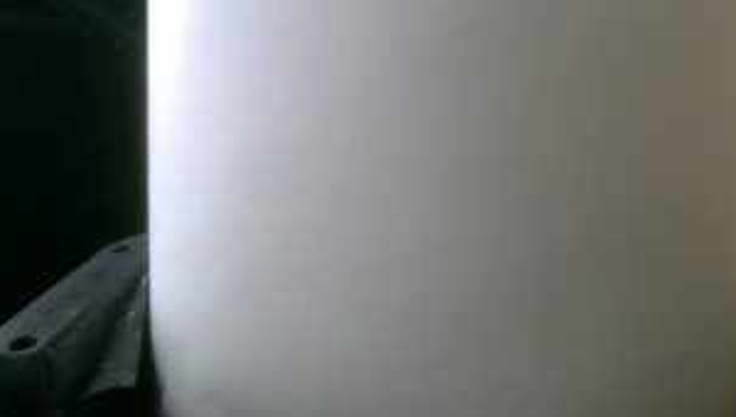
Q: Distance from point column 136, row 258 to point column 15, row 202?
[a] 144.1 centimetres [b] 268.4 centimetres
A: [a]
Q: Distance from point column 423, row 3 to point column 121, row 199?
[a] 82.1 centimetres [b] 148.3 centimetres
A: [b]
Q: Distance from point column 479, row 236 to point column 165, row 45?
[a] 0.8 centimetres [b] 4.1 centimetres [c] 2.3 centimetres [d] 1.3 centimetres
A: [b]
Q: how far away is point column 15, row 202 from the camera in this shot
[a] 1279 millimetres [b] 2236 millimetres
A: [a]
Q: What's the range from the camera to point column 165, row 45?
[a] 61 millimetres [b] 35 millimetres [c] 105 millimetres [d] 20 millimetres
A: [a]
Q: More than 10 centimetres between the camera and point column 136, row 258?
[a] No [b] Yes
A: [a]
